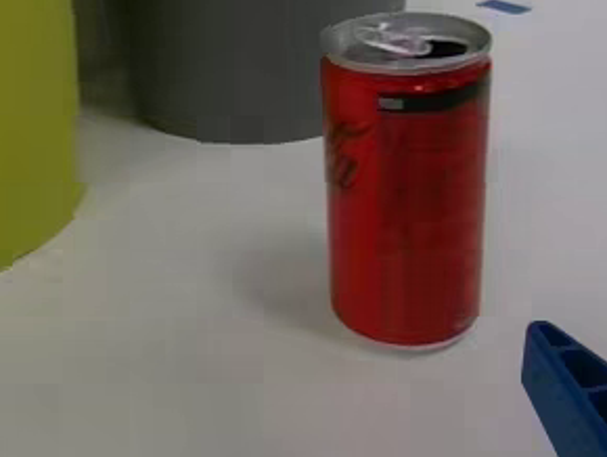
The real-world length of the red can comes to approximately eleven centimetres.
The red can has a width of five centimetres.
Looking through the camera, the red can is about twenty-four centimetres away.
